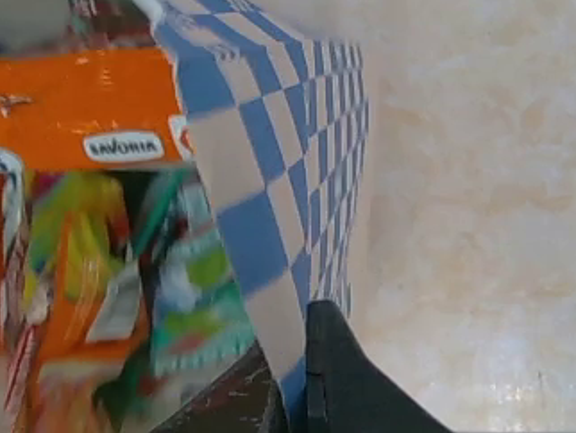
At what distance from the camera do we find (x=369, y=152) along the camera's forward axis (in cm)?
42.0

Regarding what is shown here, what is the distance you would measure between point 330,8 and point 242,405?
37.9cm

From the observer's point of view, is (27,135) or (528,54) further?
(528,54)

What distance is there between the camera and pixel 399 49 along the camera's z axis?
425 millimetres

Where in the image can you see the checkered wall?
[263, 152]

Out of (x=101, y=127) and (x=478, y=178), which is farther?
(x=478, y=178)

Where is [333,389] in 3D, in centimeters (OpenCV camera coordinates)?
(0.6, 2.2, 8.9)

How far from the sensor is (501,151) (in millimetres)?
414

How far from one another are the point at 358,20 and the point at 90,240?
0.814 feet

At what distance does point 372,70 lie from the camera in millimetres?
424

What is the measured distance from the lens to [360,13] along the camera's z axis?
0.43 metres

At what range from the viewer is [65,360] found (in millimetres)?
255

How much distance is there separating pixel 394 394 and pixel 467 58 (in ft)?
1.20

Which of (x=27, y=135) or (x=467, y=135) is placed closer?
(x=27, y=135)

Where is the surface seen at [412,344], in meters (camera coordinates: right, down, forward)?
(0.073, 0.075, 0.410)

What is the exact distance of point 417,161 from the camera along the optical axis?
418 mm

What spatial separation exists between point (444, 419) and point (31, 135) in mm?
301

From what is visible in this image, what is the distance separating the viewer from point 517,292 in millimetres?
407
